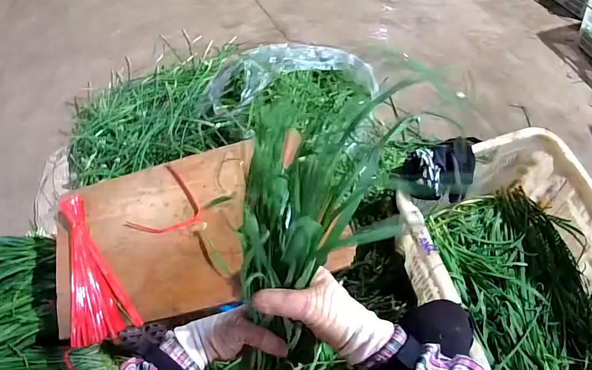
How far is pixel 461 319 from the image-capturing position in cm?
49.9

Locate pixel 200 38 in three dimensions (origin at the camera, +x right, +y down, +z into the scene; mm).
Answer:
(-424, -656, 1654)

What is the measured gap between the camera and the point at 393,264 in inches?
36.84

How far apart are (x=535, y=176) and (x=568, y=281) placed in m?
0.283

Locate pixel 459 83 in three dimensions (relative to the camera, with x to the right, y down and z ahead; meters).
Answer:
(0.630, -0.376, 1.385)

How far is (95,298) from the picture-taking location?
2.134 feet

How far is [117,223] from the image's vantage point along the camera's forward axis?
0.768m

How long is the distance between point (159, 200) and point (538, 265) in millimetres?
882

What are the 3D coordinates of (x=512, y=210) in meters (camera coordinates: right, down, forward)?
(0.542, 0.068, 0.882)

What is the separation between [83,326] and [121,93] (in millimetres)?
1058

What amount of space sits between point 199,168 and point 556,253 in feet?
2.911

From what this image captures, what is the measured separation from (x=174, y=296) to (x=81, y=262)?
20.8 cm

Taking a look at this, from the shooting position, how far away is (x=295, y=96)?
1.054 m

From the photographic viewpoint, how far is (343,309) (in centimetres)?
36.3

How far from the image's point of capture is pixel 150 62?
1574 mm

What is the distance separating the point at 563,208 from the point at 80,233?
1101mm

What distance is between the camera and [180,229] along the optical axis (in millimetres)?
754

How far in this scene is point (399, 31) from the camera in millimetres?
1606
